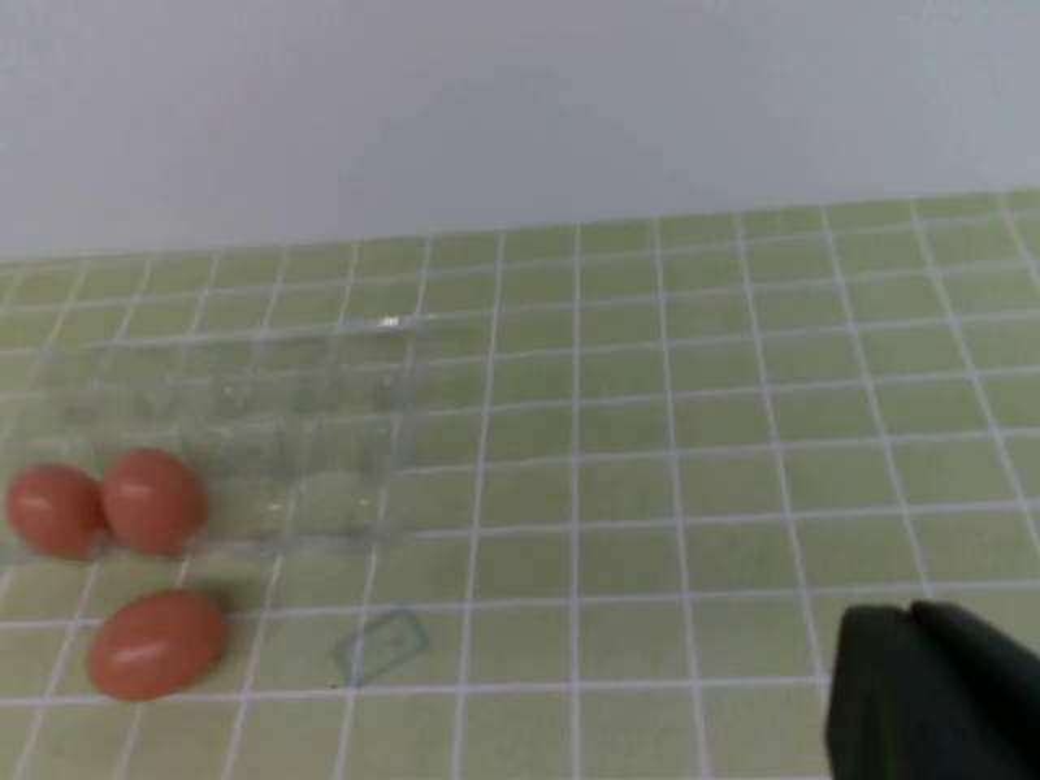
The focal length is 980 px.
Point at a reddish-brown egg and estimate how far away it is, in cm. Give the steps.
Location: (56, 512)
Edges: (57, 463), (57, 556)
Span in pixels = 556 - 463 = 93 px
Physical span ~ 4.4 cm
Distance = focal length * physical span / span in pixels = 980 * 4.4 / 93 = 46.4 cm
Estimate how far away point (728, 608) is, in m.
0.420
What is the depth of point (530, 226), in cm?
64.0
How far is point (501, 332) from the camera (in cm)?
56.9
